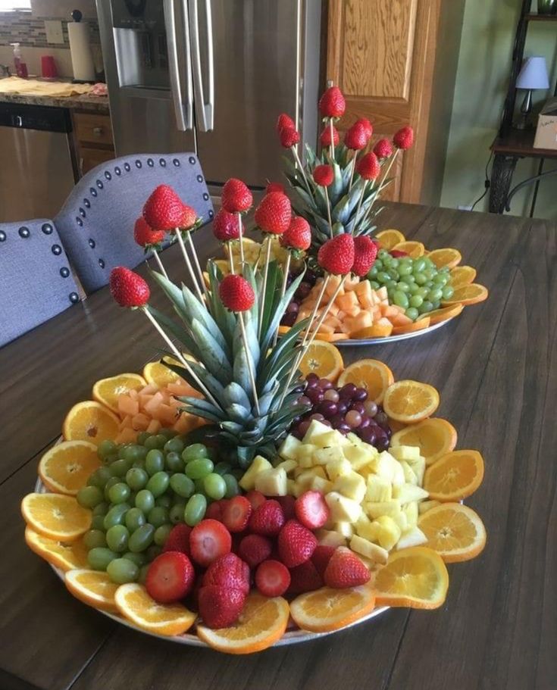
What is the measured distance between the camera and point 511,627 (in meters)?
0.68

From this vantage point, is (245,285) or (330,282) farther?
(330,282)

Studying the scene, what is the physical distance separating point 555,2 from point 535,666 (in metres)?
3.08

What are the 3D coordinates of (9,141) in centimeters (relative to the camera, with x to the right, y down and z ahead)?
(-160, -121, 368)

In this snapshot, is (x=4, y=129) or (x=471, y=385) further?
(x=4, y=129)

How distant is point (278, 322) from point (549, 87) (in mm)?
2952

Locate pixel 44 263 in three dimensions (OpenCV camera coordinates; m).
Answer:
(-0.52, -0.18, 1.38)

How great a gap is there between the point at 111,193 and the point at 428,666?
1.37 m

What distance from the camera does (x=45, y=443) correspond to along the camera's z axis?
0.98m

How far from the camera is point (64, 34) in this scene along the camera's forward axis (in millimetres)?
3875

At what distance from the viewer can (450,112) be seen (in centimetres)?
340

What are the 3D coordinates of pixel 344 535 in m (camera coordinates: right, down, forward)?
(0.08, 0.22, 0.73)

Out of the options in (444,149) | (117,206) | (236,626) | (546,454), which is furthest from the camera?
(444,149)

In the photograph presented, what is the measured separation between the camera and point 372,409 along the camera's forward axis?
97cm

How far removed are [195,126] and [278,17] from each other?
68 centimetres

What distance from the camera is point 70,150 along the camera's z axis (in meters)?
3.58

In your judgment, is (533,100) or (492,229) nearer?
(492,229)

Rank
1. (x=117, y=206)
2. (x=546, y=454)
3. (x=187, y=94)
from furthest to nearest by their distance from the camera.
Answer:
(x=187, y=94)
(x=117, y=206)
(x=546, y=454)

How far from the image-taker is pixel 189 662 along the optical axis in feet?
2.15

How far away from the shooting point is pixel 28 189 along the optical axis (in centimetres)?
383

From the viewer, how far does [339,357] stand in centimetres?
113

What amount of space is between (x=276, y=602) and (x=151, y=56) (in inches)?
124

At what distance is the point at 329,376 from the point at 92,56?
3.48 meters
